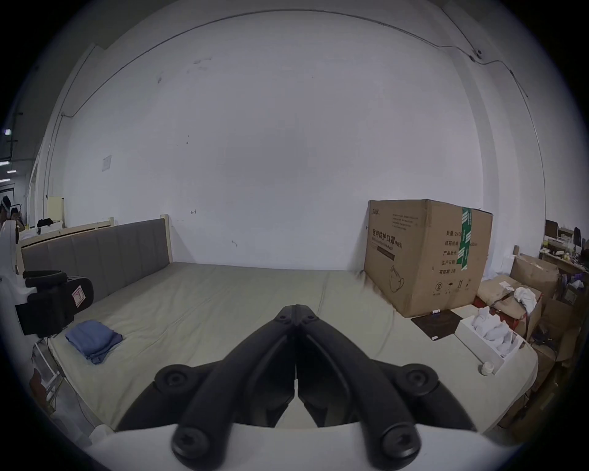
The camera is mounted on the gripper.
Input: Can you tell how far the spot at (351, 203) is from the camera? Measure in m. No need to be exact.
Output: 1.13 metres
Input: In terms of distance to the camera, which is greater: the spot at (261, 319) or the spot at (283, 286)?
Output: the spot at (283, 286)
Input: Measure how far the spot at (243, 243) and the spot at (403, 177) are from each other. Measure in m. No need to be exact.
Output: 1.26 metres
Input: Could you check which is nearer to the camera, the spot at (243, 243) or the spot at (344, 295)?
Output: the spot at (344, 295)
